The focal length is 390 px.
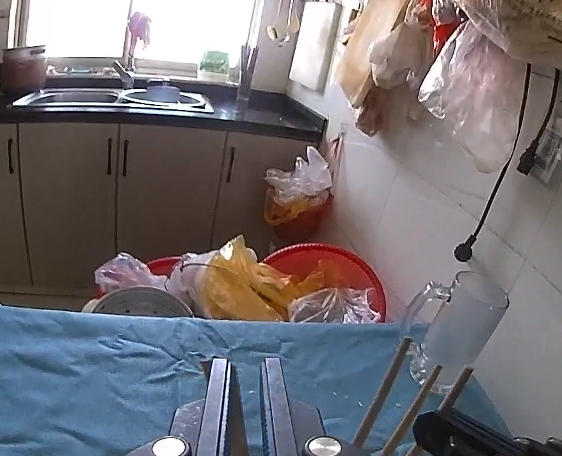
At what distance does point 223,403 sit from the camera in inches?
3.61

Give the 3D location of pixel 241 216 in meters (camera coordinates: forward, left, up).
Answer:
(1.458, 0.145, 0.043)

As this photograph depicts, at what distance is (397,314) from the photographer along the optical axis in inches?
34.97

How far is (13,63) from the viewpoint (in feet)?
4.037

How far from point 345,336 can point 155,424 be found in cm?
29.1

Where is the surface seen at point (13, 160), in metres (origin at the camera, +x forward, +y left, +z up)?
(1.124, 0.913, 0.259)

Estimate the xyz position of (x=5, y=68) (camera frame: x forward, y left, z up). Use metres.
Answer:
(1.237, 1.108, 0.700)

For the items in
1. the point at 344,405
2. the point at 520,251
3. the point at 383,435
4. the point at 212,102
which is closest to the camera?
the point at 383,435

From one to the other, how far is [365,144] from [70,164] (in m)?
0.958

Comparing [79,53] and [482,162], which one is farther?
[79,53]

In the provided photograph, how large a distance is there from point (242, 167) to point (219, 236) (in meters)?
0.283

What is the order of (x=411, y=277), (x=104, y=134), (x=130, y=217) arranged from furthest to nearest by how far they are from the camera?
(x=130, y=217) → (x=104, y=134) → (x=411, y=277)

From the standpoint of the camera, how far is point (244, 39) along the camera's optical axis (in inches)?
68.16

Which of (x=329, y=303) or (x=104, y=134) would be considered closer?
(x=329, y=303)

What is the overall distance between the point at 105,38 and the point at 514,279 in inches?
72.68

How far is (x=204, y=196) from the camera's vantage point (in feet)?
4.549

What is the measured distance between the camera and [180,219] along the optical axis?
1.407 metres

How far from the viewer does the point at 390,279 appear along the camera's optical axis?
0.935 m

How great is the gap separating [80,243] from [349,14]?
1276 mm

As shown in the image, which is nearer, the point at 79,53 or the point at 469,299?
the point at 469,299

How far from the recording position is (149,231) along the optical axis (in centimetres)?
139.8

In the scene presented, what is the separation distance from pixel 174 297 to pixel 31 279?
3.188 feet

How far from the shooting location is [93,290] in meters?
1.446
